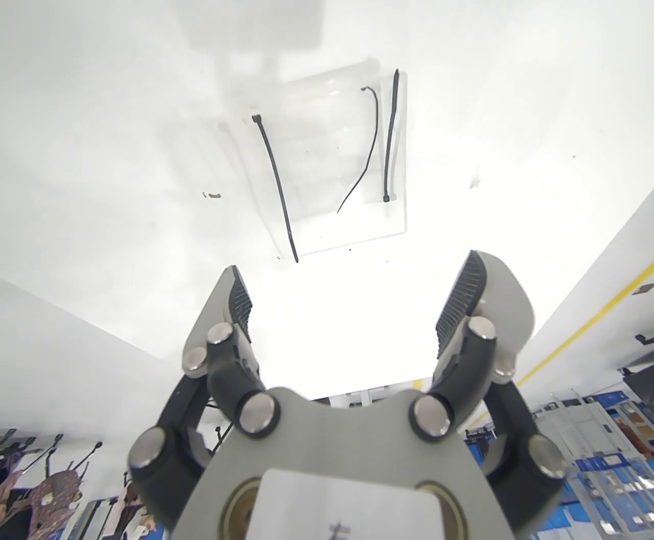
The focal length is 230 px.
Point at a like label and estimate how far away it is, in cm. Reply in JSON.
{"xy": [337, 504], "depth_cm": 4.4}
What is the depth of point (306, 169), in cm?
16.4
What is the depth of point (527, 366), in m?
2.486
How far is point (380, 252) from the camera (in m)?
0.228
